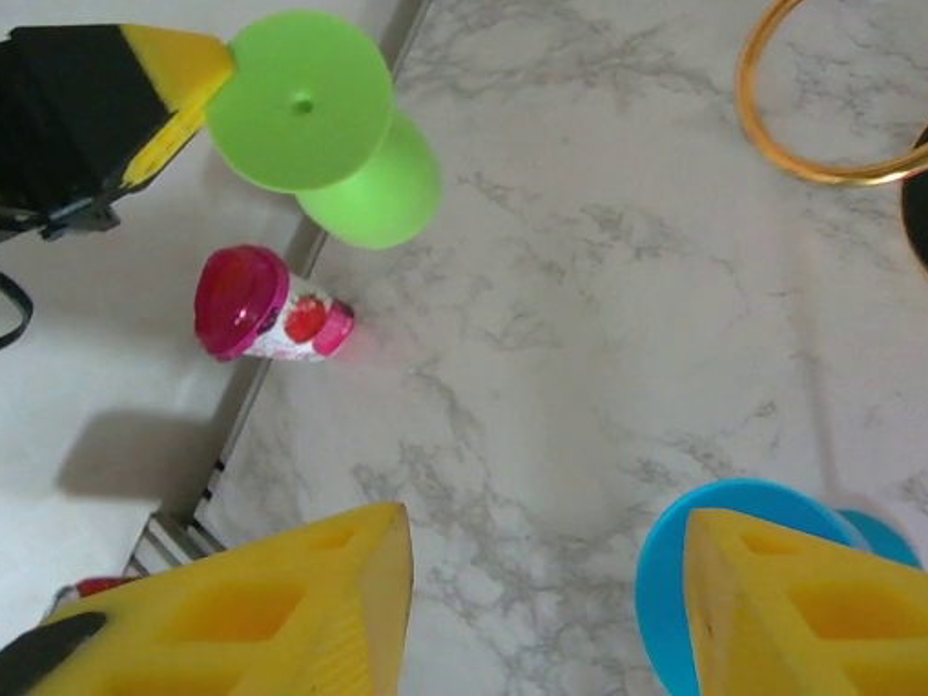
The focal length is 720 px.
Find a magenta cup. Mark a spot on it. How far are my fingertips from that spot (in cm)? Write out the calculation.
Where the fingertips would meet: at (547, 541), depth ≈ 9.3 cm
Magenta cup: at (257, 308), depth ≈ 55.8 cm
Ahead = object depth − fingertip depth = 55.8 − 9.3 = 46.5 cm
Right of the fingertips ≈ -22.3 cm
Down from the fingertips ≈ -0.2 cm
Distance = √(ahead² + right² + down²) = √(46.5² + (-22.3)² + (-0.2)²) = 51.6 cm
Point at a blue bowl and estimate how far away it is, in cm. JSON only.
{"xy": [662, 622], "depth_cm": 25.7}
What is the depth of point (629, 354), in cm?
48.3
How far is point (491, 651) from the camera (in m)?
0.47
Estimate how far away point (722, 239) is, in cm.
47.3
